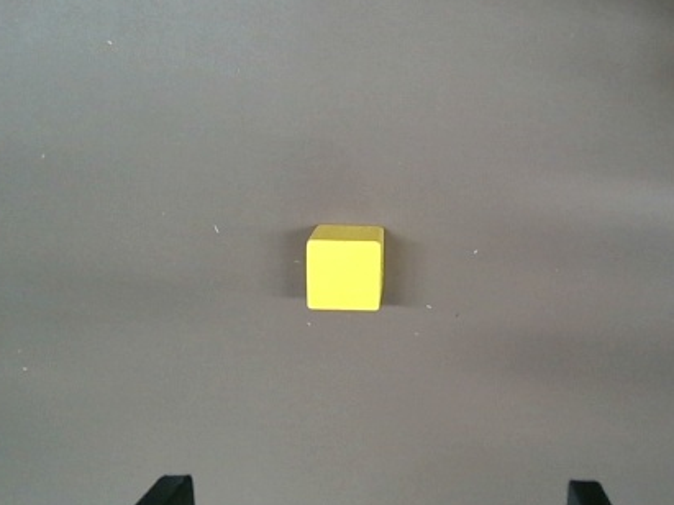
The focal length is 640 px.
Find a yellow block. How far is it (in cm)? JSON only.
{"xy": [346, 253], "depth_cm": 42.4}
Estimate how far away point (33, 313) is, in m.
0.484
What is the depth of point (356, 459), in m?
0.526
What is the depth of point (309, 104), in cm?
44.5
